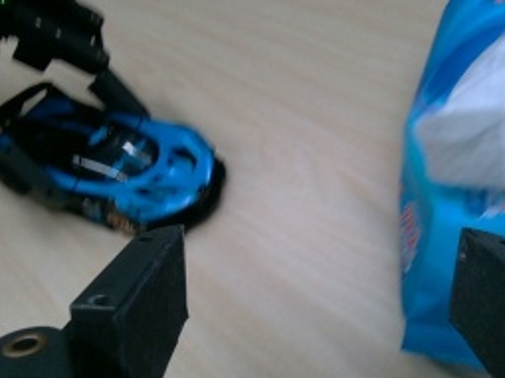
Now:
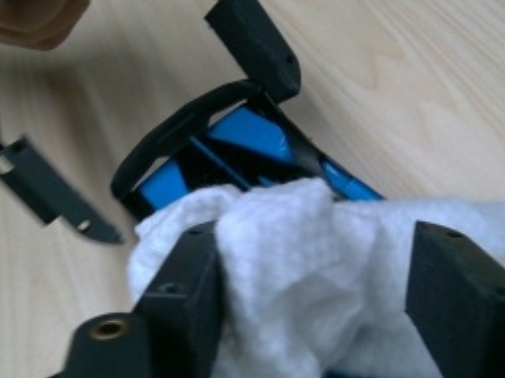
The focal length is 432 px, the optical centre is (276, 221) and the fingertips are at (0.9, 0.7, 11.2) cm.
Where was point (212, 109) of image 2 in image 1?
[23, 94]
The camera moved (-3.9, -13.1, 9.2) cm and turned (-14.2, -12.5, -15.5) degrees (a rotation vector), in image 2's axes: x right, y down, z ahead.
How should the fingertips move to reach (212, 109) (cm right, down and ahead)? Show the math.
In image 1: (23, 94)
Lens distortion: small
Without the rotation = (23, 94) rotated by (14.2, 12.5, 15.5) degrees = (171, -70)
Parallax in y = -70 - 109 = -179 px
Pixels from centre = -70 - 221 = -291 px
Depth = (focal length * move down - pixels from centre * move ahead) / parallax = (432 * (-13.1) - (-291) * 9.2) / (-179) = (-5659.2 - (-2677.2)) / (-179) = -2982 / (-179) = 16.7 cm
Right of the camera = (x - centre x) * depth / focal length = (212 - 276) * 16.7 / 432 = -2.5 cm
Down from the camera = (y - centre y) * depth / focal length = (109 - 221) * 16.7 / 432 = -4.3 cm
Offset = (right, down, depth) - fingertips = (-2.5, -4.3, 16.7) - (0.9, 0.7, 11.2) = (-3.4, -5.0, 5.5) cm
Between the fingers? no
